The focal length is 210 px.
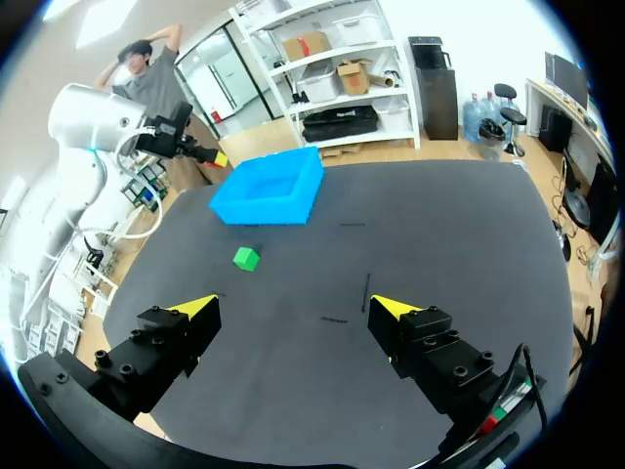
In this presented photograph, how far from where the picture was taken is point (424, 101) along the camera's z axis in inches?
51.31

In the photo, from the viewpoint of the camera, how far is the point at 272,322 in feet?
0.925

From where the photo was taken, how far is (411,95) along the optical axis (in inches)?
47.00

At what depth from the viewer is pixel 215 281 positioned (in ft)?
1.265

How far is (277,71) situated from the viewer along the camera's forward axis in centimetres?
132.3

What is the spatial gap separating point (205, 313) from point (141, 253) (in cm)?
78.3

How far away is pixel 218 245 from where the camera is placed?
0.461m

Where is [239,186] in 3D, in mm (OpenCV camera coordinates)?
(-158, -107, 508)

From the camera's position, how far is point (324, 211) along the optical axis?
0.392m

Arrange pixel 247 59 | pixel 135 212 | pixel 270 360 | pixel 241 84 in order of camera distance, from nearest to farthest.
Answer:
1. pixel 270 360
2. pixel 247 59
3. pixel 135 212
4. pixel 241 84

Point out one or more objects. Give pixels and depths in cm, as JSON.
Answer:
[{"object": "green cube", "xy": [246, 257], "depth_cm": 35.1}]

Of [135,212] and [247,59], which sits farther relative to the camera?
[135,212]

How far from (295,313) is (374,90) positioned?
168.9cm

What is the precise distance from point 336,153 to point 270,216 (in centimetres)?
162.4

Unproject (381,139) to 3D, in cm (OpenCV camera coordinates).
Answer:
(69.5, -77.4, 159.3)

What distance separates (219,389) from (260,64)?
1.957 meters

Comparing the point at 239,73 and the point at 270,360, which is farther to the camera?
the point at 239,73

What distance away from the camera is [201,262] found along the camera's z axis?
44.3 centimetres
